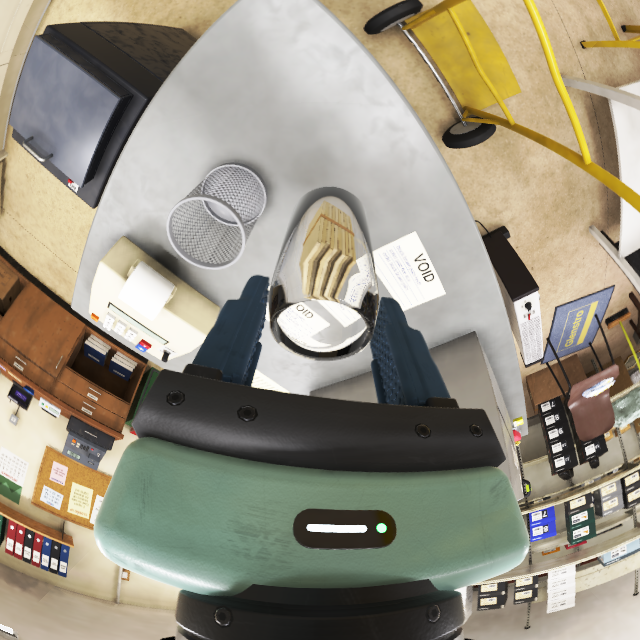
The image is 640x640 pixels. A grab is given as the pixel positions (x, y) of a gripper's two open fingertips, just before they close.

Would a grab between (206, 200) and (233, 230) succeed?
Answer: No

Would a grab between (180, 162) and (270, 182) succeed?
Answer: No

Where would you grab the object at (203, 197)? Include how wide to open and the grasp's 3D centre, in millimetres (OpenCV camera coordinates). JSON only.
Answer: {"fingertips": [[180, 196], [250, 244]], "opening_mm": 90, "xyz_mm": [-105, -100, 253]}

